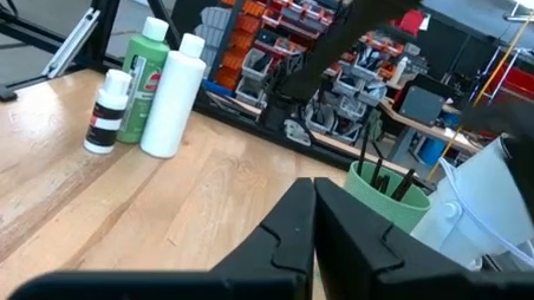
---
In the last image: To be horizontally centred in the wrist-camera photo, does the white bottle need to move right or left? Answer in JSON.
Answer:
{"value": "right"}
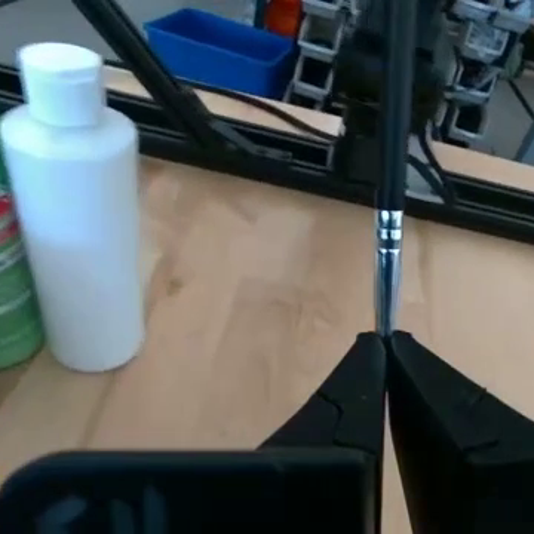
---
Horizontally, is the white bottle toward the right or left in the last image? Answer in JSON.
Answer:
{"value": "left"}
